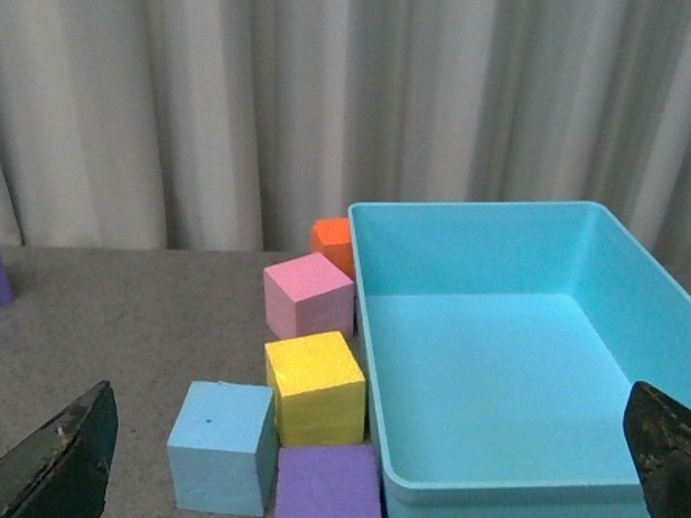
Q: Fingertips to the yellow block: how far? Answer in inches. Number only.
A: 13.4
